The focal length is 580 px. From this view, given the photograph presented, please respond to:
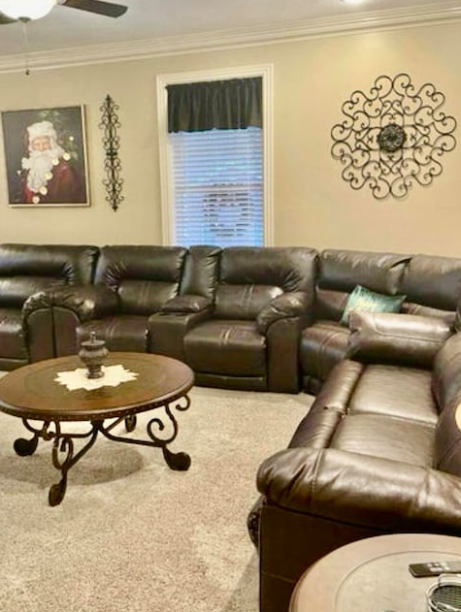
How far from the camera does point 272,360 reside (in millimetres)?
4217

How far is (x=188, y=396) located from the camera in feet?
13.5

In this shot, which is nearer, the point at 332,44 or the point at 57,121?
the point at 332,44

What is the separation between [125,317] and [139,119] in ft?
6.09

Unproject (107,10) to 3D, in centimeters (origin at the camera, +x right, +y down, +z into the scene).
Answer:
(-67, -160, 309)

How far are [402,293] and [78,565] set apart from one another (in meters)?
2.89

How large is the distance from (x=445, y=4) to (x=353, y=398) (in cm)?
302

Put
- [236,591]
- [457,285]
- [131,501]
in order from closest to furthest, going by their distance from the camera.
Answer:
[236,591] → [131,501] → [457,285]

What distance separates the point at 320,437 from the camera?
2421mm

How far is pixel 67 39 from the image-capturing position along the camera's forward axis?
478 centimetres

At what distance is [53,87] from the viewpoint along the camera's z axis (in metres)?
5.47

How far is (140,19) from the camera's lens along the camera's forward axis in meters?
4.27

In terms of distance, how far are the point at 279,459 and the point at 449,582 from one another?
584 mm

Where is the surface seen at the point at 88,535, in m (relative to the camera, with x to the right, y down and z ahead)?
(-0.62, 1.00, 2.53)

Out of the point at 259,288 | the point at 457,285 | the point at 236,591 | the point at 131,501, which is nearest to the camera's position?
the point at 236,591

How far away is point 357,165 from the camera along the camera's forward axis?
4722 mm

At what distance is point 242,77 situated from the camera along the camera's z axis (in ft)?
16.0

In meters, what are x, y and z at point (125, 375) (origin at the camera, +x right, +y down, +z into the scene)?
(-0.57, 0.38, 3.14)

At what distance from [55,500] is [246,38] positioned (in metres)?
3.82

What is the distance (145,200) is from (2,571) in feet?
12.3

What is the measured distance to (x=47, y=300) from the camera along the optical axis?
465 cm

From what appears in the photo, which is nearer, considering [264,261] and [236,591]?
[236,591]
